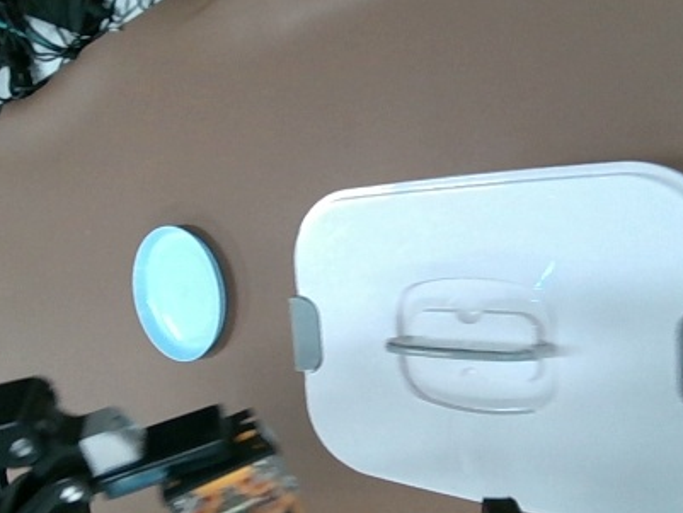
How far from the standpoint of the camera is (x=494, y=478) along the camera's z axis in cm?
47.9

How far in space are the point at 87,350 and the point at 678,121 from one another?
920mm

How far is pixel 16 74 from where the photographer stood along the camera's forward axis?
1.090 meters

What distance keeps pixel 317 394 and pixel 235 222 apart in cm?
32.8

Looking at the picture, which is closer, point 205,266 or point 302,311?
point 302,311

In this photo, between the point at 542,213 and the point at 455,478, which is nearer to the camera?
the point at 542,213

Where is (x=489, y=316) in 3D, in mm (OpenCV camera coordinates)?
(104, 42, 464)

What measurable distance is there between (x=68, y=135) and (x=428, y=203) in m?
0.755

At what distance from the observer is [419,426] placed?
1.680 feet

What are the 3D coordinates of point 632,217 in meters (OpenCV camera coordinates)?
(0.175, -0.023, 0.398)

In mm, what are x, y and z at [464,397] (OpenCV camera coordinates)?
(90, 104, 485)

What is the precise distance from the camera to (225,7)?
0.796 metres

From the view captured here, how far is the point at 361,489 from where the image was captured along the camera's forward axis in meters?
0.750

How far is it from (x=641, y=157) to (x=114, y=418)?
44.5 centimetres

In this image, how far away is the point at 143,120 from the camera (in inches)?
36.02

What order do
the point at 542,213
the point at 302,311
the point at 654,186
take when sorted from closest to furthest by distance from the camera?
the point at 654,186, the point at 542,213, the point at 302,311

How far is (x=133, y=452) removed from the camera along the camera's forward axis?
28.2cm

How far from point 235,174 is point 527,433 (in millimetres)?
498

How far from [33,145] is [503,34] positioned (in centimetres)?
84.3

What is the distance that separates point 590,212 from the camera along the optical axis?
0.412 metres

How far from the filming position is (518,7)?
578mm

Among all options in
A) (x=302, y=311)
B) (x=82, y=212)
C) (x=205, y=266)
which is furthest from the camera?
(x=82, y=212)

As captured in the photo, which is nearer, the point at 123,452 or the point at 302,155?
the point at 123,452
